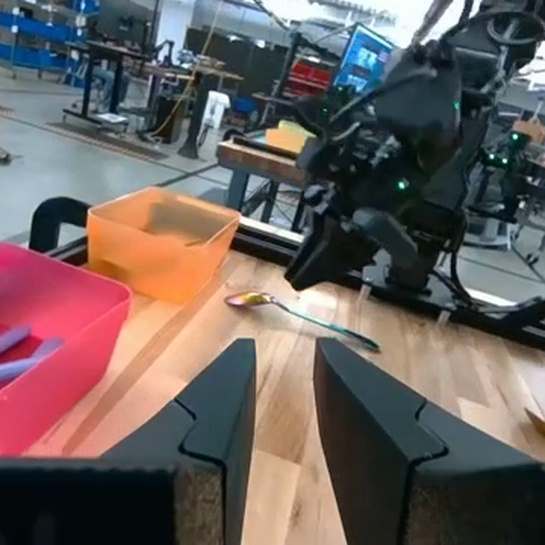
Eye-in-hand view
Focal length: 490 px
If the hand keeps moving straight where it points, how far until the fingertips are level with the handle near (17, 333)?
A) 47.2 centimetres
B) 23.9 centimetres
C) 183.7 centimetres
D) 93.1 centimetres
B
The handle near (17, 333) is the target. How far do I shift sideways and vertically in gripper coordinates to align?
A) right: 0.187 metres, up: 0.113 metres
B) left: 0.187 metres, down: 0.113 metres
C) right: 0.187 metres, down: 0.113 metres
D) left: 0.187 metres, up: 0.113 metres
B
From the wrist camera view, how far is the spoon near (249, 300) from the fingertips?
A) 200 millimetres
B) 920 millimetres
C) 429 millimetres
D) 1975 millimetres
C
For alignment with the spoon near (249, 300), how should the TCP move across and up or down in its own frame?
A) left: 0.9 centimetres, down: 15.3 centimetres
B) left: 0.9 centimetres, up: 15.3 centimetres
A
